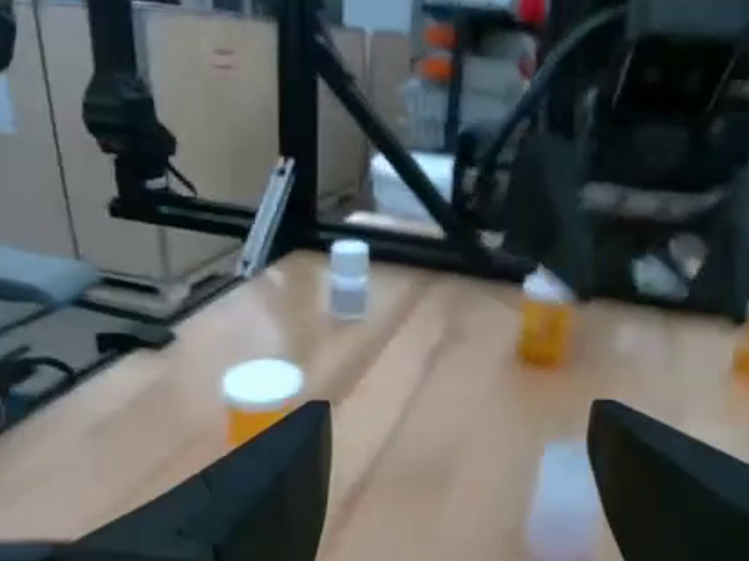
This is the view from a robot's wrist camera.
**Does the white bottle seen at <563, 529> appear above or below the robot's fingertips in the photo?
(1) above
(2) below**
(2) below

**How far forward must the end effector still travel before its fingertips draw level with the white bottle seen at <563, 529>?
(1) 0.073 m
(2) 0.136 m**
(2) 0.136 m

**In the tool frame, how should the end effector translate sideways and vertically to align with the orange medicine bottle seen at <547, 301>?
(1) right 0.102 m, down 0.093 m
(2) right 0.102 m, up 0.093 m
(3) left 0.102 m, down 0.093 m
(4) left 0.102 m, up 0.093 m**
(1) right 0.102 m, down 0.093 m

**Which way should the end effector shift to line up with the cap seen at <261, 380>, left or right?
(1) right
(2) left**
(2) left

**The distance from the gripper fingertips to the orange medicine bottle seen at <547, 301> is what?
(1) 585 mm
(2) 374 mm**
(2) 374 mm

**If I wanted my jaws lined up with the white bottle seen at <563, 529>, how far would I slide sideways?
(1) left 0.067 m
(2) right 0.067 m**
(2) right 0.067 m

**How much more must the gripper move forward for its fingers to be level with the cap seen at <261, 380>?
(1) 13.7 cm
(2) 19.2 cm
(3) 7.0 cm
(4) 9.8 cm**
(2) 19.2 cm

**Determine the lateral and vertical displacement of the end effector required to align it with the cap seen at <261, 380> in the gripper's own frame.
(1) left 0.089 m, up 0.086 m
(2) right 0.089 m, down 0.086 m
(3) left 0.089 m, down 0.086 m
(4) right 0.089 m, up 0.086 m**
(3) left 0.089 m, down 0.086 m

